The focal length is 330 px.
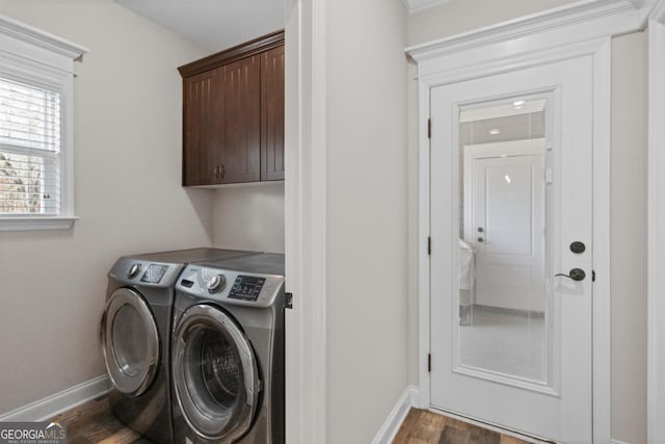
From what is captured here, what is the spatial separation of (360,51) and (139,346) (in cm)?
191

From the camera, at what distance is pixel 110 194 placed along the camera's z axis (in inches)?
86.7

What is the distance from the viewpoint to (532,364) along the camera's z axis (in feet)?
5.90

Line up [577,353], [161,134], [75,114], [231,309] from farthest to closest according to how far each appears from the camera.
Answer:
[161,134] → [75,114] → [577,353] → [231,309]

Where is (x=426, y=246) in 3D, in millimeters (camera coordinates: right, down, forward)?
(582, 154, 2023)

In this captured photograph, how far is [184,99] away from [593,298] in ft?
9.80

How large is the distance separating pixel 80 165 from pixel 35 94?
439 mm

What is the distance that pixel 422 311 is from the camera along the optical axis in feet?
6.68

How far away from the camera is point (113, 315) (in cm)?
188

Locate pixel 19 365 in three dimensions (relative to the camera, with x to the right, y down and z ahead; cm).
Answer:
(-176, 80, 183)

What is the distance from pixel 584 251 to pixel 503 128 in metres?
0.76

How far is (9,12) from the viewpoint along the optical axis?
176cm

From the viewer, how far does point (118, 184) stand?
88.3 inches

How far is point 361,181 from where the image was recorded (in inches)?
58.7

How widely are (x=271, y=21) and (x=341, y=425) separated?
2.56m

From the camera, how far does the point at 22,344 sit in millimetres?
1843

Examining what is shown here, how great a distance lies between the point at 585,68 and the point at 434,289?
139 centimetres

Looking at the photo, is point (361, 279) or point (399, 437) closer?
point (361, 279)

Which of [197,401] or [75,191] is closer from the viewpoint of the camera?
[197,401]

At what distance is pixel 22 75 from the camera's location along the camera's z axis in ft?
5.96

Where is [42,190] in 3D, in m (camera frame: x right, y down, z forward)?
(-1.71, -0.18, 1.93)

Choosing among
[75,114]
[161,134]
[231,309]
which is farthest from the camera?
[161,134]

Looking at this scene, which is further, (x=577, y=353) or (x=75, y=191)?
(x=75, y=191)
